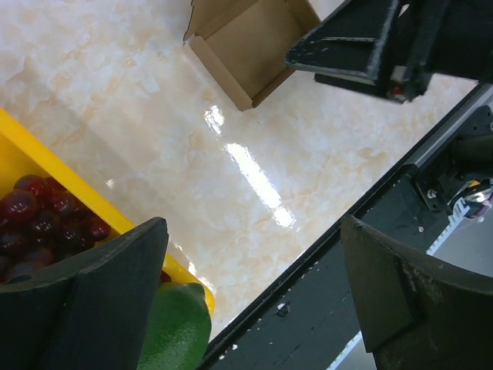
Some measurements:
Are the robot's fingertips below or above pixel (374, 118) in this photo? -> Below.
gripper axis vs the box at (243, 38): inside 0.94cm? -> No.
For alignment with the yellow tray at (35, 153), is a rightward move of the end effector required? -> No.
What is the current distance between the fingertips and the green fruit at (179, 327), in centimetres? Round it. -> 10cm.
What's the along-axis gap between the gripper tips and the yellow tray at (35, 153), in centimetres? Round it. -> 6cm.
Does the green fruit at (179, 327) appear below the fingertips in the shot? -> Yes.
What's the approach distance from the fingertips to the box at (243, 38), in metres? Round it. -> 0.25m.
